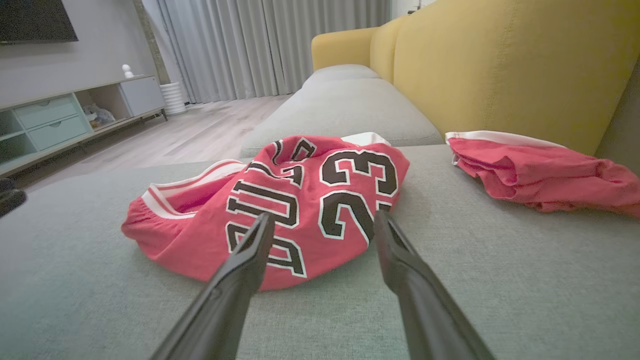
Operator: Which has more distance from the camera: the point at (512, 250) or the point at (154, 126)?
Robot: the point at (154, 126)
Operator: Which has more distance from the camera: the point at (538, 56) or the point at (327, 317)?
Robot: the point at (538, 56)
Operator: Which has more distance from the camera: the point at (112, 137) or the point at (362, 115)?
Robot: the point at (112, 137)
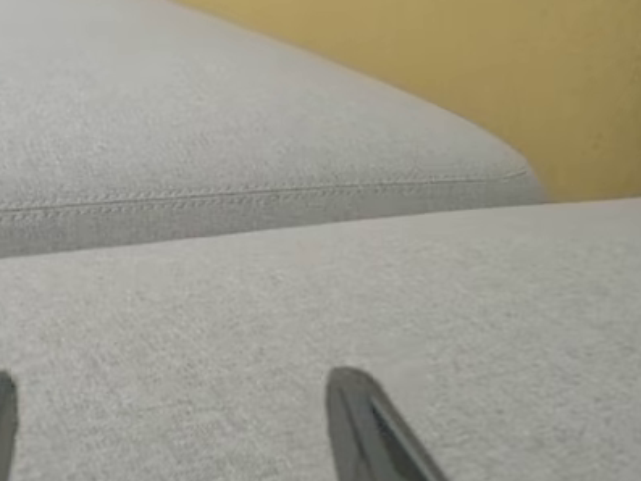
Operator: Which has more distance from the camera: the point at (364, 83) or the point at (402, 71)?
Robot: the point at (402, 71)
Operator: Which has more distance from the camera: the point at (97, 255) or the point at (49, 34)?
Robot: the point at (49, 34)
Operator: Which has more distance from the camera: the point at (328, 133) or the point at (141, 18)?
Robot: the point at (141, 18)
